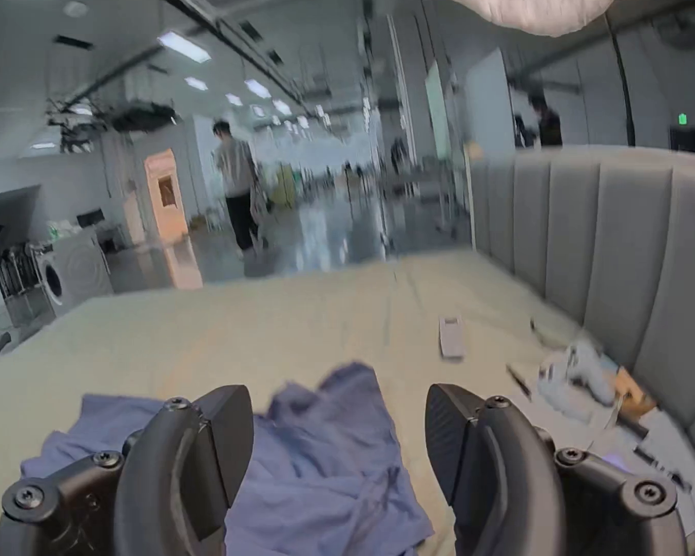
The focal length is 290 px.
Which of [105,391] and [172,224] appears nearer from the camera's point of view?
[105,391]

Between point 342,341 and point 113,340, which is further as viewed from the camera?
point 113,340

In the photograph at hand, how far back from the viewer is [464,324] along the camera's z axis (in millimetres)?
665

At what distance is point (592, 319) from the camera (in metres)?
0.439

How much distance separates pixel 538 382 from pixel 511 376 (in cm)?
6.8

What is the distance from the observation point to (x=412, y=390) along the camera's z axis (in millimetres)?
498

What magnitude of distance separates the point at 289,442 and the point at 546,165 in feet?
2.338

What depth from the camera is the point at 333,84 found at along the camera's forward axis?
5379 mm

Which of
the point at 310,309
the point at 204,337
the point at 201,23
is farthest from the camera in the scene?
the point at 201,23

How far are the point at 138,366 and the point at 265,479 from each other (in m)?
0.529

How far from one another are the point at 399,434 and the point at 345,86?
260.46 inches

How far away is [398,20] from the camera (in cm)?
397.0

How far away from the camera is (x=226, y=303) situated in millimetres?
1013

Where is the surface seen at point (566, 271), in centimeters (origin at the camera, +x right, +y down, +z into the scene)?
(44.2, -0.9, 48.0)

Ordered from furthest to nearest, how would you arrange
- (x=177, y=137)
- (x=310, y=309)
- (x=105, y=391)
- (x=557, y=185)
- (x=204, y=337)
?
1. (x=177, y=137)
2. (x=310, y=309)
3. (x=204, y=337)
4. (x=105, y=391)
5. (x=557, y=185)

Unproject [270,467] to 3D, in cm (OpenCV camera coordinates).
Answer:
(-11.3, 28.5, 36.9)

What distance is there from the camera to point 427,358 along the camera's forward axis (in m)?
0.573

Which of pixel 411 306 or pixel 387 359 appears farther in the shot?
pixel 411 306

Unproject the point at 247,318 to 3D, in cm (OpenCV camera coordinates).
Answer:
(-31.4, 13.0, 87.4)

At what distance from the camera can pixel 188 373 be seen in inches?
23.97

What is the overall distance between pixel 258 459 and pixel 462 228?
145.67 inches

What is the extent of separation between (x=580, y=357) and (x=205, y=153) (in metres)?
7.046

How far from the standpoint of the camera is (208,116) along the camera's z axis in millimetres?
5429
